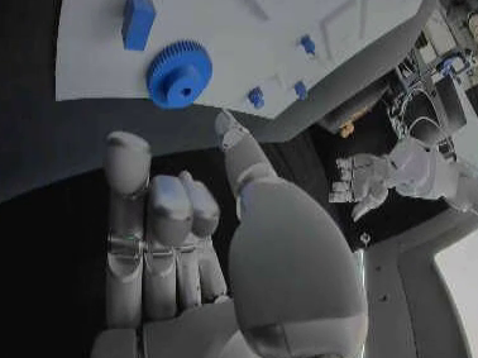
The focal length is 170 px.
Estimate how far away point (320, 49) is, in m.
0.19
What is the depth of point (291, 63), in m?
0.20
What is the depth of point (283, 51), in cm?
17.1
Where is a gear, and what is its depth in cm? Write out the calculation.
Location: (178, 74)
Edges: (179, 42), (179, 108)
Size in the image = 108 - 42 = 66 px
Real size ≈ 4.7 cm
Distance = focal length × real size / size in the image = 170 × 4.7 / 66 = 12.1 cm
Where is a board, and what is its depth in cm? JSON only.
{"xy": [234, 12], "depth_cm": 10.4}
